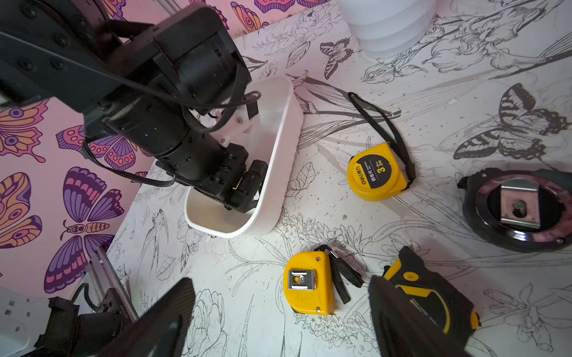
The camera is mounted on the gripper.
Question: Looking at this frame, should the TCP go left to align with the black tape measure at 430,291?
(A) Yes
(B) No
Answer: (B) No

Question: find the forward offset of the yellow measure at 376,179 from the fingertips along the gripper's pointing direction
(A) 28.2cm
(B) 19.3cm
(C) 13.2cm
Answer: (C) 13.2cm

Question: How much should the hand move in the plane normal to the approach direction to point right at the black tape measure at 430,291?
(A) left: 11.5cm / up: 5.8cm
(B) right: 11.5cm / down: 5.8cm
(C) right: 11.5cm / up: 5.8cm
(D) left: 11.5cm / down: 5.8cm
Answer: (B) right: 11.5cm / down: 5.8cm

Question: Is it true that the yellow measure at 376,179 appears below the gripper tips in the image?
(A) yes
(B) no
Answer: (B) no

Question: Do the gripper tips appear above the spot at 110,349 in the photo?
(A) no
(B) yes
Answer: (B) yes

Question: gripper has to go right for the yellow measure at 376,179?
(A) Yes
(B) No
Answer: (A) Yes

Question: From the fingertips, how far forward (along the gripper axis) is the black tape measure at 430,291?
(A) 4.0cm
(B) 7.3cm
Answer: (A) 4.0cm

